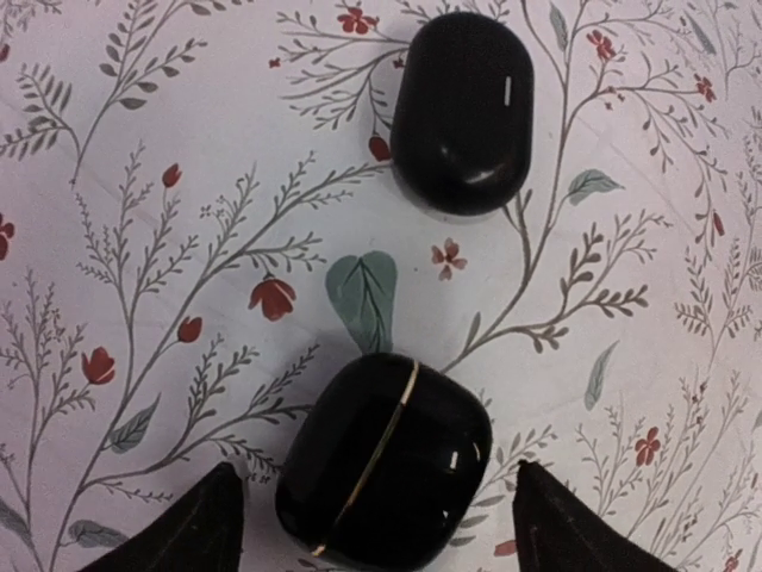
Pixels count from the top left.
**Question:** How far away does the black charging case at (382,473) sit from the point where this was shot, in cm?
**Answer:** Approx. 7.8 cm

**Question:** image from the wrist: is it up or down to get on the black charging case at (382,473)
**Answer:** Up

